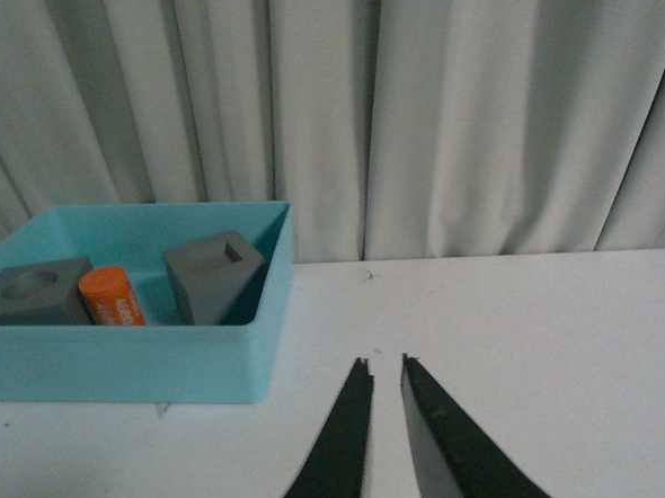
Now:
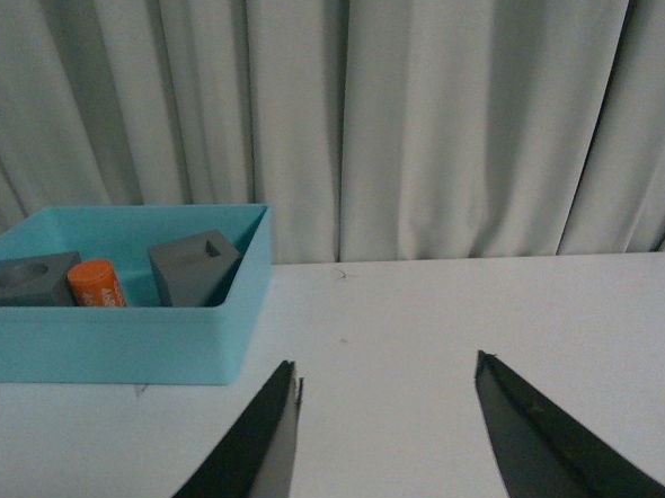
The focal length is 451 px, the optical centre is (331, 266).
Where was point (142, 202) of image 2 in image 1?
[154, 198]
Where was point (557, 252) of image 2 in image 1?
[595, 248]
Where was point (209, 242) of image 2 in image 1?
[228, 245]
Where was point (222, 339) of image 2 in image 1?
[252, 358]
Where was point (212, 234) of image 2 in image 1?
[231, 235]
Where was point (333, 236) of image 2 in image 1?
[357, 233]
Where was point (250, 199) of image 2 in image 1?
[270, 196]
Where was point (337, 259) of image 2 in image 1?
[362, 257]
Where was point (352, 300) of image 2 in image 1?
[381, 304]
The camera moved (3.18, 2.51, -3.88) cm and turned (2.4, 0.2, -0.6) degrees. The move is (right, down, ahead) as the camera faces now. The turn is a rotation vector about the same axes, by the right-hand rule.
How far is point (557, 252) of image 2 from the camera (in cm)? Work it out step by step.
Match in image 1: (595, 248)
Lens distortion: small
Without the rotation = (595, 248) rotated by (-2.4, -0.2, 0.6) degrees = (593, 270)
Parallax in x = 593 - 557 = 36 px
Pixels from centre = 593 - 331 = 262 px
Depth = (focal length * move right - pixels from centre * move ahead) / parallax = (451 * 3.18 - 262 * (-3.88)) / 36 = (1434.18 - (-1016.56)) / 36 = 2450.74 / 36 = 68.1 cm
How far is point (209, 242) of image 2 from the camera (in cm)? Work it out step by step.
Match in image 1: (228, 245)
Lens distortion: small
Without the rotation = (228, 245) rotated by (-2.4, -0.2, 0.6) degrees = (227, 263)
Parallax in y = 263 - 242 = 21 px
Pixels from centre = 263 - 266 = -3 px
Depth = (focal length * move down - pixels from centre * move ahead) / parallax = (451 * 2.51 - (-3) * (-3.88)) / 21 = (1132.01 - 11.64) / 21 = 1120.37 / 21 = 53.4 cm
